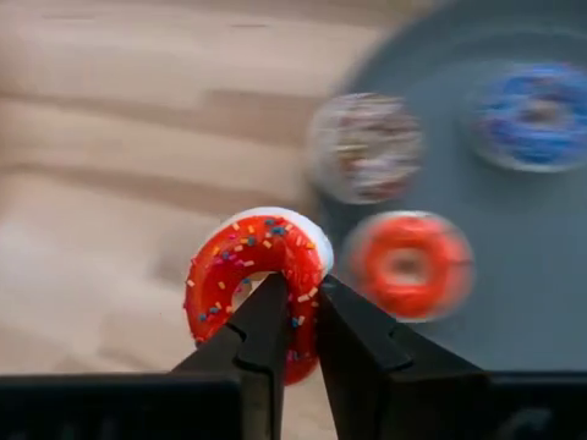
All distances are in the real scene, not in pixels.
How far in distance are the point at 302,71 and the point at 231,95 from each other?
41 millimetres

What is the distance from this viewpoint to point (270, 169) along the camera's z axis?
212 millimetres

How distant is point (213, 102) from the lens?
22.1cm

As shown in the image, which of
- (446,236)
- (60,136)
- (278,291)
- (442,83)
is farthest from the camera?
(60,136)

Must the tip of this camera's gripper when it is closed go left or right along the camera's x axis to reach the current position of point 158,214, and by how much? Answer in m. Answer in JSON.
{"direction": "left", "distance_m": 0.079}

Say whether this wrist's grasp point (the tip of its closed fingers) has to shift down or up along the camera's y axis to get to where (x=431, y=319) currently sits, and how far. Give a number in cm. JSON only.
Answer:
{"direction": "down", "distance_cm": 2.5}

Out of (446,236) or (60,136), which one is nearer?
(446,236)

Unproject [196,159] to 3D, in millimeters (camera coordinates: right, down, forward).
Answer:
(-54, -34, 219)

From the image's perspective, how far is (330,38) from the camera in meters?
0.215

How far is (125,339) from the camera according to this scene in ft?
0.697

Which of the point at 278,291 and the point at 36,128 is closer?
the point at 278,291

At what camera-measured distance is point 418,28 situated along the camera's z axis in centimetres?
20.4

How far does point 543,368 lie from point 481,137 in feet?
0.344

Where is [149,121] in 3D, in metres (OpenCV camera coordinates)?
(-0.084, -0.057, 0.226)

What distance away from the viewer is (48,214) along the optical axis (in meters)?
0.228

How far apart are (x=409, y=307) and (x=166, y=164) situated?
147mm

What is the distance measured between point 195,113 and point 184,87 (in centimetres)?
1.8

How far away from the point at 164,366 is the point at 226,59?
17.3 cm

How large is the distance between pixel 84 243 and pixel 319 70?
0.541ft

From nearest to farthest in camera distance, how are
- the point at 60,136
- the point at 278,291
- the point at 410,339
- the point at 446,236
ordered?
the point at 410,339
the point at 278,291
the point at 446,236
the point at 60,136

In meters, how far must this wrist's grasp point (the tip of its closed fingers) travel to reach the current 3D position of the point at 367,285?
0.074

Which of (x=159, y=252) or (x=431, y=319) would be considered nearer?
(x=431, y=319)

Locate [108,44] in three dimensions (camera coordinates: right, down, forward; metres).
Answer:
(-0.114, -0.108, 0.236)

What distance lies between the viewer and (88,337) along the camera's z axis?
215mm

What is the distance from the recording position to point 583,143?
180mm

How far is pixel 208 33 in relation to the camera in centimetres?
22.6

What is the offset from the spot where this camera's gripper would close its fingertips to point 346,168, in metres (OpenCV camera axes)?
(0.021, -0.043, 0.074)
